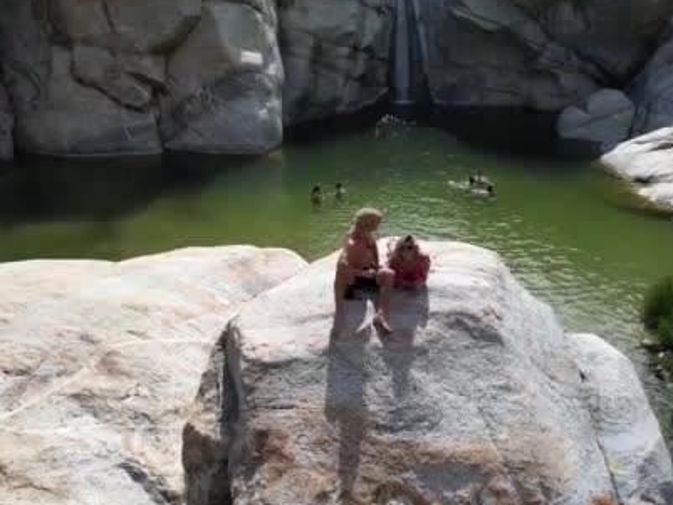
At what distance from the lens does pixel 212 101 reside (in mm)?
26762

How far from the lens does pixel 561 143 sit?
29357 mm

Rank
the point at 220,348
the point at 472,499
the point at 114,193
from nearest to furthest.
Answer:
the point at 472,499 < the point at 220,348 < the point at 114,193

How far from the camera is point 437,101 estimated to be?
36.5m

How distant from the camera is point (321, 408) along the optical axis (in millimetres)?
6624

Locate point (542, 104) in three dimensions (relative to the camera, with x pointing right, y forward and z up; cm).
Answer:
(841, 3449, 602)

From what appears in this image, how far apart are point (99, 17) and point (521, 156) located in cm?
1365

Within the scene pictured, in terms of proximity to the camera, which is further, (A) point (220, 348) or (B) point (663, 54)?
(B) point (663, 54)

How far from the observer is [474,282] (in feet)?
25.2

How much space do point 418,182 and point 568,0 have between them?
12.5 m

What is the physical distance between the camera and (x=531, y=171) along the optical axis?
25.7 meters

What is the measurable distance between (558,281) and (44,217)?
12.1m

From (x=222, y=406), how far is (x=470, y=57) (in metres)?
30.7

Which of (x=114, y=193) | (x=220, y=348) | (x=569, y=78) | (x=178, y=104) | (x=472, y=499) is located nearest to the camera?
(x=472, y=499)

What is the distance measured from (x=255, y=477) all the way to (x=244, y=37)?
22.1 metres

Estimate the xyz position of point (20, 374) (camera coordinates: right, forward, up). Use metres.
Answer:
(-3.34, 9.10, -1.30)

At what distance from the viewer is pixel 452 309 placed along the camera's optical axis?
286 inches

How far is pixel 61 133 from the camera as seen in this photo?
84.1ft

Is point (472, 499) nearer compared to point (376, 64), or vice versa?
point (472, 499)

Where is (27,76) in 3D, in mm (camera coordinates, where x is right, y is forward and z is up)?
(-9308, 26032, 5312)

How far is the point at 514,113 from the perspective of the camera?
34176 mm

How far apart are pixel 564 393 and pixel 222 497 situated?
3075 millimetres

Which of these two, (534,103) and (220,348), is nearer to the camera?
(220,348)
